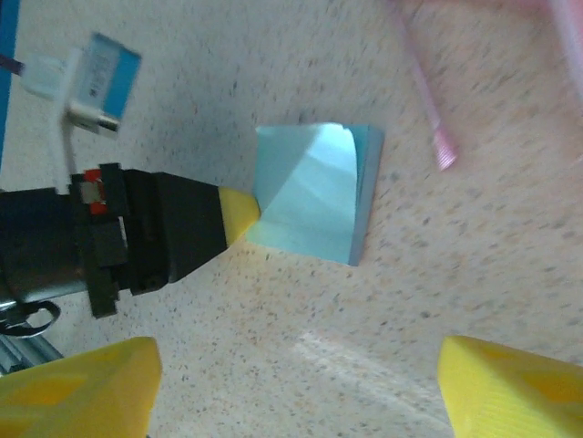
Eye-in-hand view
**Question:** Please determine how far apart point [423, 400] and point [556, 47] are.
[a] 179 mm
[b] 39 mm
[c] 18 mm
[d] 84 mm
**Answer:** [a]

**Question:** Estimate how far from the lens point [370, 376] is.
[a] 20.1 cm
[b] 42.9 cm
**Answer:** [a]

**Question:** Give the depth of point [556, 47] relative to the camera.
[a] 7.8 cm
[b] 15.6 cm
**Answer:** [b]

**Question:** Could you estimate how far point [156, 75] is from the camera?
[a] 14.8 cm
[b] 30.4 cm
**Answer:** [b]

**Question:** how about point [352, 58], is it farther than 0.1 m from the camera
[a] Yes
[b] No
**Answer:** [a]

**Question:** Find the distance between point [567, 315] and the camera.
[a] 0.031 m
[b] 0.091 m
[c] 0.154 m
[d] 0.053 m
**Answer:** [c]

